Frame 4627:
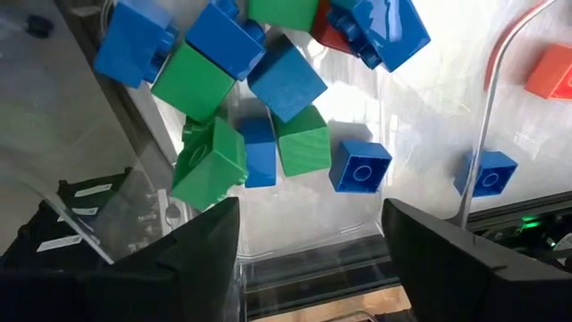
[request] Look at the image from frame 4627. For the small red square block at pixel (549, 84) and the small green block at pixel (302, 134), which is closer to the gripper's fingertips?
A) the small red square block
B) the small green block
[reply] B
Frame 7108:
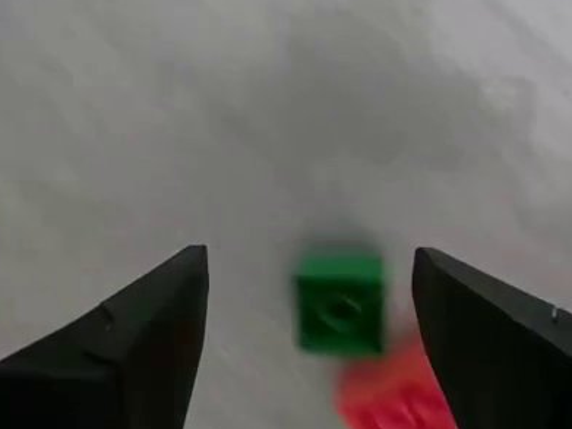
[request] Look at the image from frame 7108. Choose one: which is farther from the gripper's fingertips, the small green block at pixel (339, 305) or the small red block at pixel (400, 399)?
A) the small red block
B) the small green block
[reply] A
